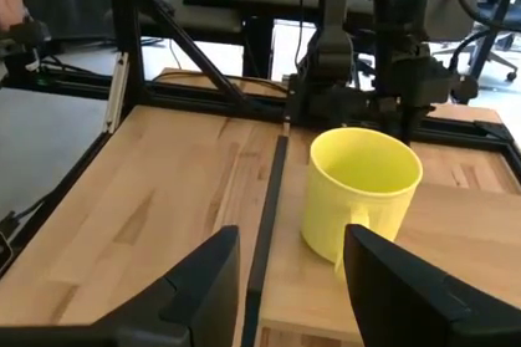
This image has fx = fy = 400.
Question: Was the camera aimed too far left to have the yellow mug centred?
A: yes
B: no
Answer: A: yes

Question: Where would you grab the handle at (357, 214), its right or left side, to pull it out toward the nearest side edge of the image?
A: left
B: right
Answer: B: right

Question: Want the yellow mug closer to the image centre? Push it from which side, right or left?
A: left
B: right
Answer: B: right

